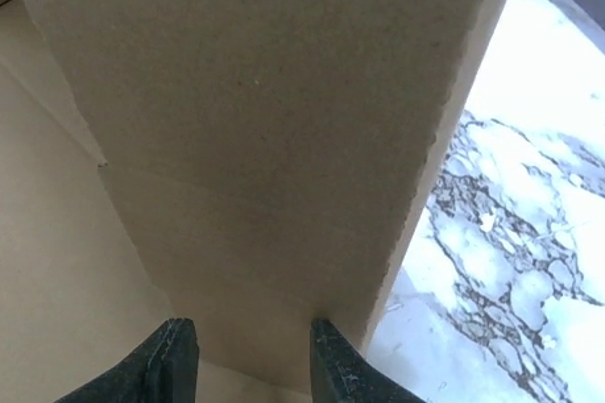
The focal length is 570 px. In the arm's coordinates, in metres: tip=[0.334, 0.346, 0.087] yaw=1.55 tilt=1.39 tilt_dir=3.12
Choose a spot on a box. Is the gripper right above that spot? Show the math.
Box: pixel (83, 169)
Spot straight below the gripper: (250, 331)
Error right in the picture ~ -0.079 m
Error up in the picture ~ 0.103 m
Picture right, in the arm's axes = (cos(yaw), sin(yaw)) = (cos(1.55), sin(1.55)) = (0.021, 1.000)
Picture up, in the arm's axes = (-sin(yaw), cos(yaw)) = (-1.000, 0.021)
Move = error right * picture right + error up * picture up = -0.079 * (0.021, 1.000) + 0.103 * (-1.000, 0.021) = (-0.105, -0.077) m
Target = tip + move = (0.334, 0.346) + (-0.105, -0.077) = (0.229, 0.269) m
Length of the move = sqrt((-0.105)**2 + (-0.077)**2) = 0.130 m
Lined up (within 0.02 m)? 0.130 >= 0.02, so no
